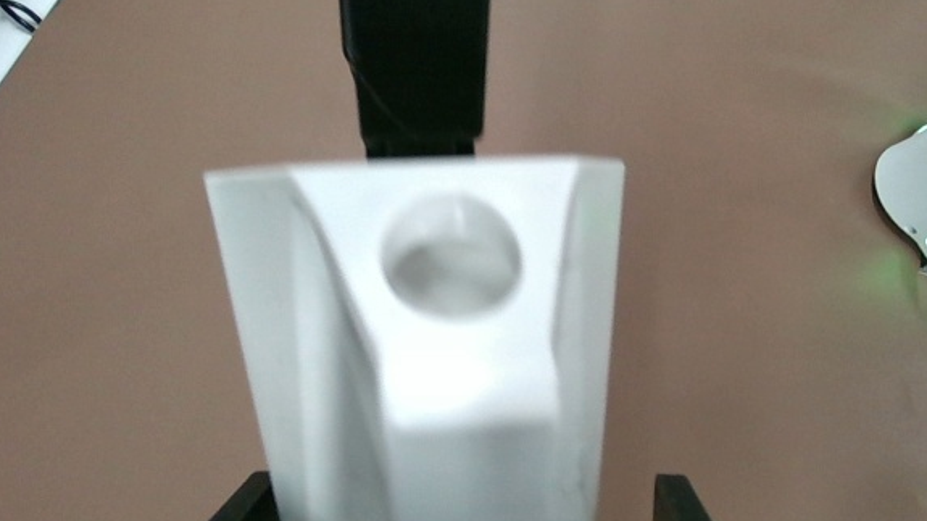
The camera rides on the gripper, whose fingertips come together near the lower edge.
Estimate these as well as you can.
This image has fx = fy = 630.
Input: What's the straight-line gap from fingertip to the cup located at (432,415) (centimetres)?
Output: About 7.8 centimetres
